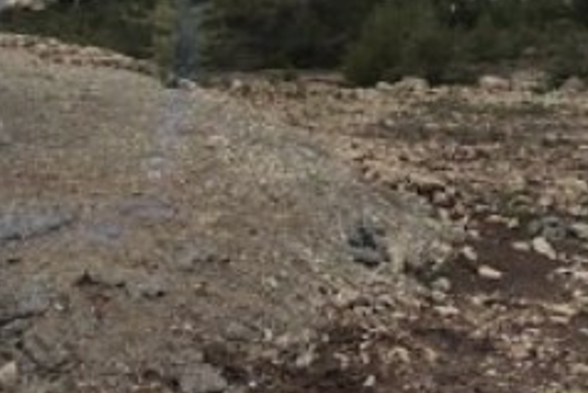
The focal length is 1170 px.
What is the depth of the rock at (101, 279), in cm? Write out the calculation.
Endpoints: (76, 277), (127, 281)
Actual size ≈ 29.8 cm
Size in the image = √((127 - 76)² + (281 - 277)²) = 51 px
Distance = focal length · actual size / size in the image = 1170 · 29.8 / 51 = 683.6 cm
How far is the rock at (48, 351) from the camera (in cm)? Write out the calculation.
Endpoints: (26, 330), (60, 369)
Actual size ≈ 27.5 cm
Size in the image = √((60 - 26)² + (369 - 330)²) = 52 px
Distance = focal length · actual size / size in the image = 1170 · 27.5 / 52 = 618.8 cm
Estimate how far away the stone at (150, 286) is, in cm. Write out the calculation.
Endpoints: (128, 287), (167, 289)
Actual size ≈ 22.8 cm
Size in the image = √((167 - 128)² + (289 - 287)²) = 39 px
Distance = focal length · actual size / size in the image = 1170 · 22.8 / 39 = 684.0 cm
